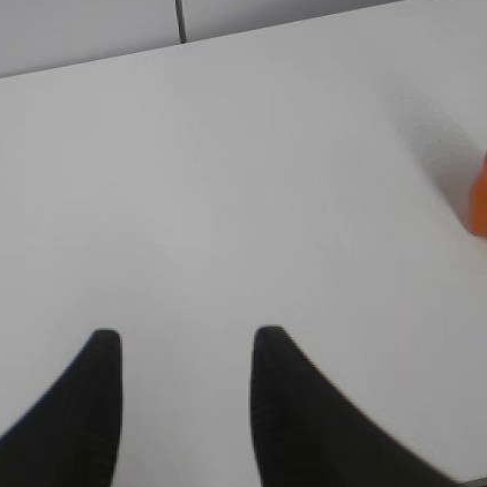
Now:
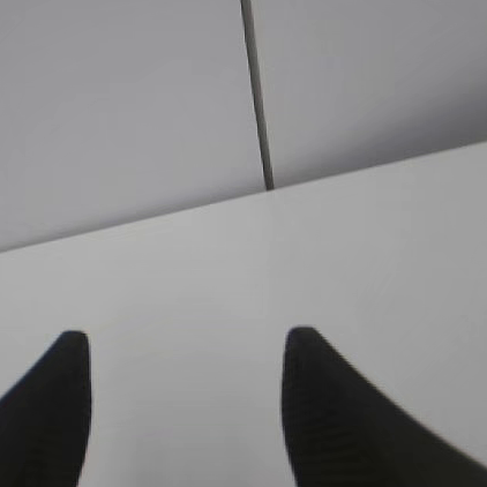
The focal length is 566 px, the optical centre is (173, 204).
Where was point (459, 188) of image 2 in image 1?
[303, 36]
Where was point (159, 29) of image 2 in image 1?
out of view
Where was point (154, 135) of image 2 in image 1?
out of view
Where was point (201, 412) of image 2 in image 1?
[125, 151]
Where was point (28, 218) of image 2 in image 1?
[3, 53]
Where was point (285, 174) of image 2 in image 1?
[191, 30]
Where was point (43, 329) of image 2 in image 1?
[20, 118]
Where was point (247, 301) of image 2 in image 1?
[158, 99]
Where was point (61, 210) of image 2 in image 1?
[28, 48]
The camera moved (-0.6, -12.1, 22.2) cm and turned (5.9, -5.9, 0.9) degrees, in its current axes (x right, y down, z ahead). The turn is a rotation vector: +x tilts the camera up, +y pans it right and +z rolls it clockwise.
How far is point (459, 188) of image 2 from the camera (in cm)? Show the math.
In image 1: (303, 36)
Lens distortion: small
Without the rotation = (303, 36) rotated by (-5.9, 5.9, -0.9) degrees = (360, 91)
Parallax in x = 360 - 459 = -99 px
Pixels from centre = 360 - 173 = 187 px
Depth = (focal length * move right - pixels from centre * move ahead) / parallax = (566 * (-0.6) - 187 * 22.2) / (-99) = (-339.6 - 4151.4) / (-99) = -4491 / (-99) = 45.4 cm
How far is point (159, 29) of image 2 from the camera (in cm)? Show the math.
In image 1: out of view, so can't triangulate
Depth ~ 42.3 cm
